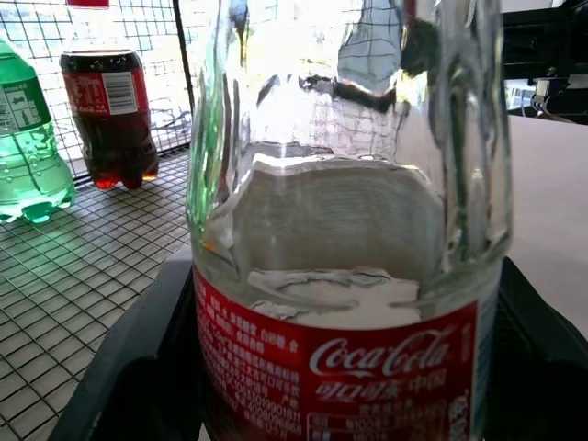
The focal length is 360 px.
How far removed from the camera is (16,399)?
0.152 m

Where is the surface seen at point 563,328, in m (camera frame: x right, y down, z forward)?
(0.046, 0.018, 0.062)

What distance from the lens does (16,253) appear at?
0.806 feet

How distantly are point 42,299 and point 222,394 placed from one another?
0.647 ft

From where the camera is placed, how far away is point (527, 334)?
0.062 m

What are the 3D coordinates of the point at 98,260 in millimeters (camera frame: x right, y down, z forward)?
(-132, 26, 240)

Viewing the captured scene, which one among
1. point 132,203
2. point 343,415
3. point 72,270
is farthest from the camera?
point 132,203

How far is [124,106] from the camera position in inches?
11.58

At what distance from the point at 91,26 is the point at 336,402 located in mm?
339

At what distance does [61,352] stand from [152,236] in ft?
0.352

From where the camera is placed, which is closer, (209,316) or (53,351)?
(209,316)

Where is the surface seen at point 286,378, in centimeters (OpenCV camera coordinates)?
(-0.2, 2.4, 5.5)

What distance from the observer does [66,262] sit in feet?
0.781

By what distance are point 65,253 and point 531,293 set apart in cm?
27.0

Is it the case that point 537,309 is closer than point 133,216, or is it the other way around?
point 537,309

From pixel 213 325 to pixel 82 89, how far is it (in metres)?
0.295

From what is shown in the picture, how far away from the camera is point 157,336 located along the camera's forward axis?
0.061 metres

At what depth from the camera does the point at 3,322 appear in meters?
0.189

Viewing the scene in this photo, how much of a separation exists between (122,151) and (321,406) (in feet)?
1.025

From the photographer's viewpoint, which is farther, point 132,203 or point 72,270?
point 132,203

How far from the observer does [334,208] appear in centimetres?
6.1

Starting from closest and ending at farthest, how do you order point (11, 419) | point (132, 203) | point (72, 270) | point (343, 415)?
1. point (343, 415)
2. point (11, 419)
3. point (72, 270)
4. point (132, 203)

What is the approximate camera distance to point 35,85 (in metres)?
0.253
